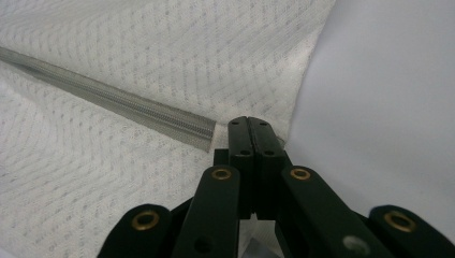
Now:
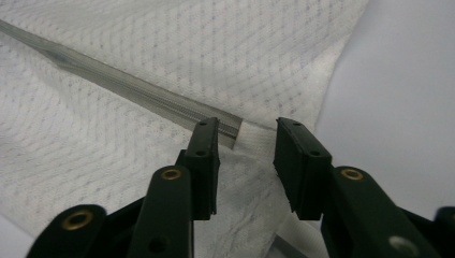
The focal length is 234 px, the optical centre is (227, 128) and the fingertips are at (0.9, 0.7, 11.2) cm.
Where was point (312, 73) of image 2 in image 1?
[286, 68]
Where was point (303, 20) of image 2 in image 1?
[272, 15]
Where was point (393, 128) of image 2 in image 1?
[370, 120]
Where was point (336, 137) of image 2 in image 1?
[313, 132]
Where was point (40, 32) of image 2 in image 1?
[8, 45]
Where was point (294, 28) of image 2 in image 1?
[265, 23]
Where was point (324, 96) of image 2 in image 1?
[298, 91]
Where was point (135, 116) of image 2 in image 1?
[110, 123]
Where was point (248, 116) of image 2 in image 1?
[220, 118]
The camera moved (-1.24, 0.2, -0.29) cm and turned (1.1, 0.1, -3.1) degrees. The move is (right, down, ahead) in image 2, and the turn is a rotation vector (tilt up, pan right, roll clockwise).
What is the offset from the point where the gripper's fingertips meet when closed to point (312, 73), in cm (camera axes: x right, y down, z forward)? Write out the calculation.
Match in image 1: (286, 68)
Lens distortion: small
Without the rotation = (286, 68) rotated by (-1.1, -0.1, 3.1) degrees = (288, 76)
Parallax in x = 288 − 312 = -24 px
Pixels from centre = 288 − 227 = 61 px
Depth = (focal length × move right − pixels from centre × move ahead) ÷ parallax = (234 × (-1.24) − 61 × (-0.29)) ÷ (-24) = (-290.16 − (-17.69)) ÷ (-24) = -272.47 ÷ (-24) = 11.4 cm
Right of the camera = (x − centre x) × depth ÷ focal length = (312 − 227) × 11.4 ÷ 234 = 4.1 cm
Down from the camera = (y − centre y) × depth ÷ focal length = (73 − 128) × 11.4 ÷ 234 = -2.7 cm
Offset = (right, down, depth) − fingertips = (4.1, -2.7, 11.4) − (0.9, 0.7, 11.2) = (3.2, -3.4, 0.2) cm
Would closing now pinch that exact spot? no
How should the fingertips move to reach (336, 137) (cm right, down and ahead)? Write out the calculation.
Match in image 1: (313, 132)
Lens distortion: small
Without the rotation = (313, 132) rotated by (-1.1, -0.1, 3.1) degrees = (312, 141)
Parallax in x = 312 − 336 = -24 px
Pixels from centre = 312 − 227 = 85 px
Depth = (focal length × move right − pixels from centre × move ahead) ÷ parallax = (234 × (-1.24) − 85 × (-0.29)) ÷ (-24) = (-290.16 − (-24.65)) ÷ (-24) = -265.51 ÷ (-24) = 11.1 cm
Right of the camera = (x − centre x) × depth ÷ focal length = (336 − 227) × 11.1 ÷ 234 = 5.2 cm
Down from the camera = (y − centre y) × depth ÷ focal length = (137 − 128) × 11.1 ÷ 234 = 0.4 cm
Offset = (right, down, depth) − fingertips = (5.2, 0.4, 11.1) − (0.9, 0.7, 11.2) = (4.3, -0.3, -0.1) cm
Would closing now pinch that exact spot? maybe
